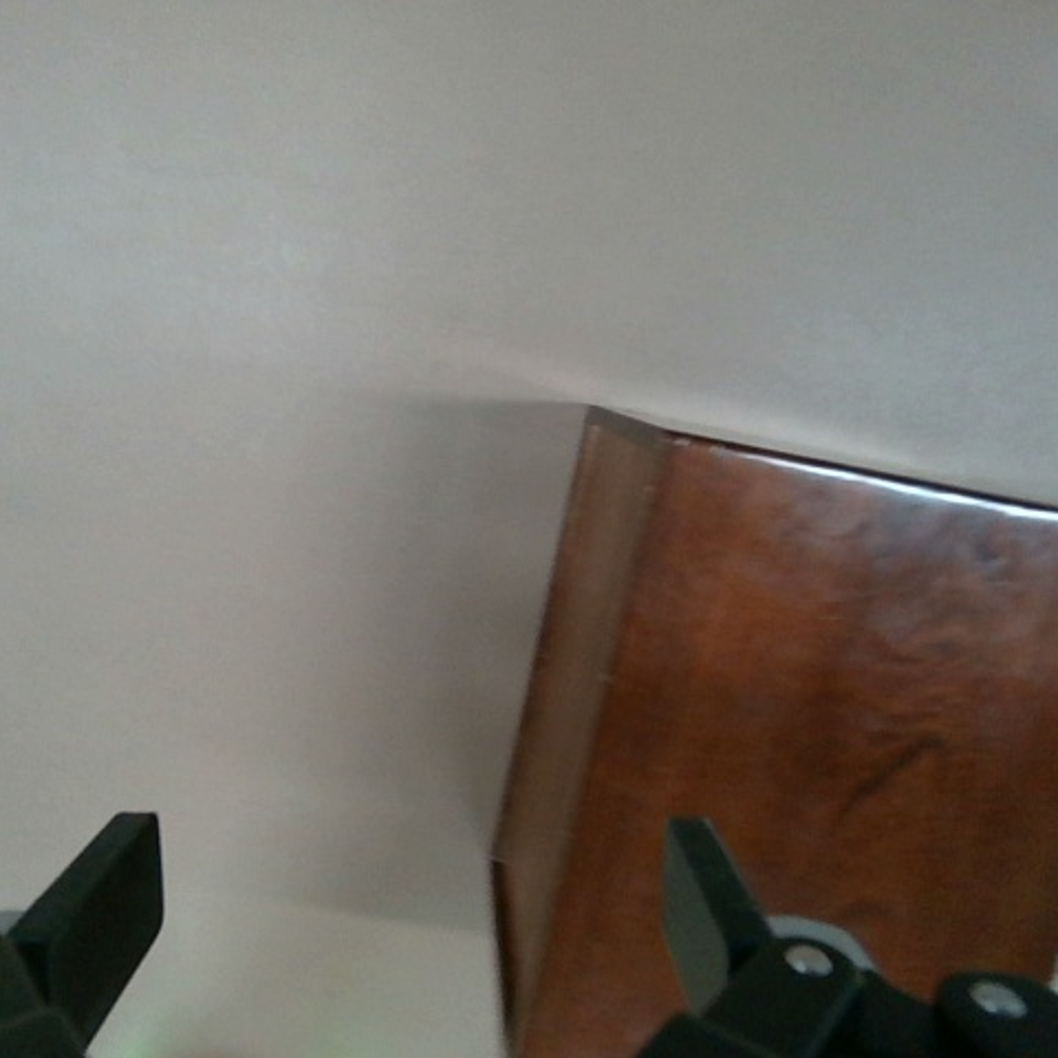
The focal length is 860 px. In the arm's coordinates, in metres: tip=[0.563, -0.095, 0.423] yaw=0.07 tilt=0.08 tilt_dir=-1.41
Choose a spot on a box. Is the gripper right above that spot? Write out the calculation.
Box: at (856, 752)
Spot straight below the gripper: (446, 523)
Offset right in the picture ≈ 0.193 m
Offset up in the picture ≈ -0.079 m
Picture right, in the arm's axes = (cos(yaw), sin(yaw)) = (cos(0.07), sin(0.07)) = (0.998, 0.070)
Picture up, in the arm's axes = (-sin(yaw), cos(yaw)) = (-0.070, 0.998)
Move = offset right × picture right + offset up × picture up = 0.193 × (0.998, 0.070) + (-0.079) × (-0.070, 0.998) = (0.198, -0.065) m
New position = tip + move = (0.563, -0.095) + (0.198, -0.065) = (0.761, -0.160) m
Length of the move = √(0.198² + (-0.065)²) = 0.208 m
Lined up (within 0.02 m)? 0.208 ≥ 0.02, so no
